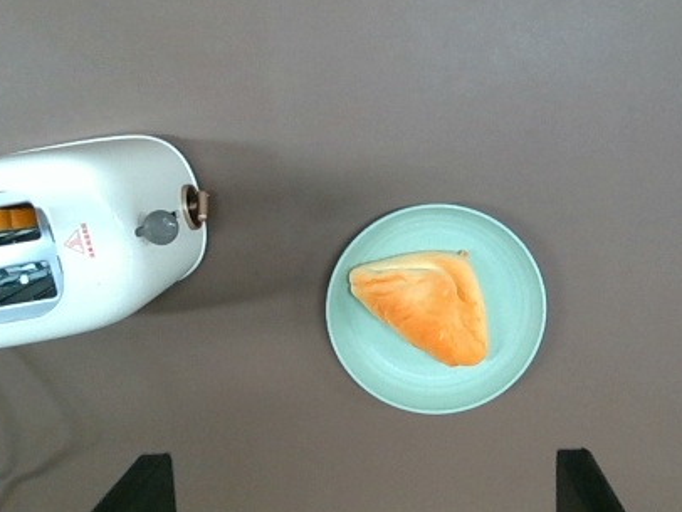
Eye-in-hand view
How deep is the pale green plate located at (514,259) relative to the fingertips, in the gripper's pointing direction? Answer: 43.5 cm from the fingertips.
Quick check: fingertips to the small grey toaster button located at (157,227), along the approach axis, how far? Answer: The small grey toaster button located at (157,227) is 29.2 cm ahead.
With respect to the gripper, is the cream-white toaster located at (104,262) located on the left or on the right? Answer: Looks like left.
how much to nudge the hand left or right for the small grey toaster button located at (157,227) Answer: Something like 16.7 cm to the left.
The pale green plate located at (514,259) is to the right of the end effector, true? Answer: Yes
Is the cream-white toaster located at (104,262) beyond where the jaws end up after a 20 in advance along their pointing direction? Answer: No
